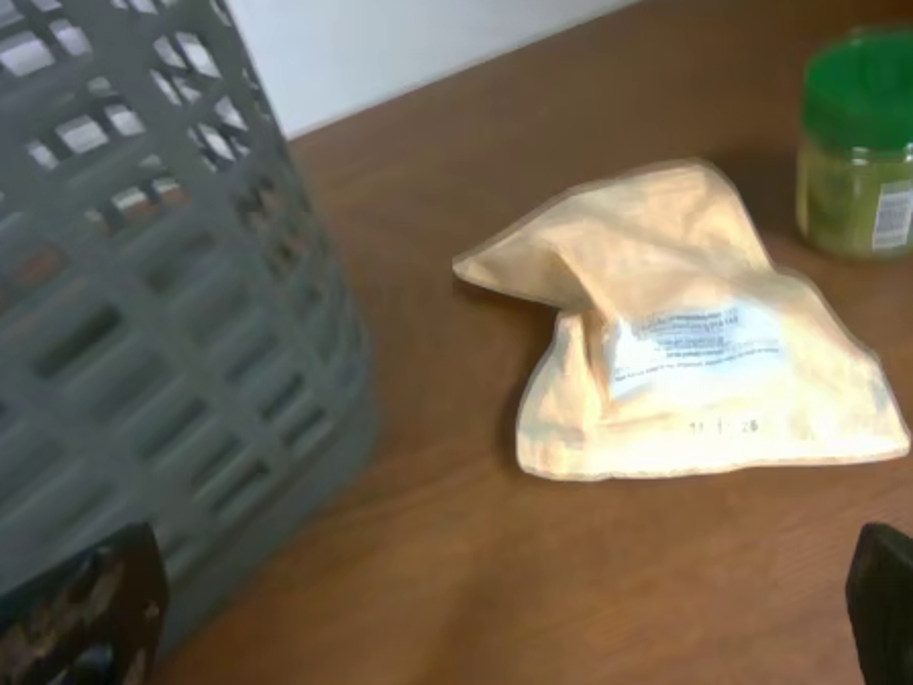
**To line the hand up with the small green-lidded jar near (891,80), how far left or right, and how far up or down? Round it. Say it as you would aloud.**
Right: sixteen centimetres, then up: five centimetres

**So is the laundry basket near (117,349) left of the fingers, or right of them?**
Left

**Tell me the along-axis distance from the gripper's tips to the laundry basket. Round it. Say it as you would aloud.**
Ten centimetres

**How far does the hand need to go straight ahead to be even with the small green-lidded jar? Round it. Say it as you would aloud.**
Twenty-three centimetres

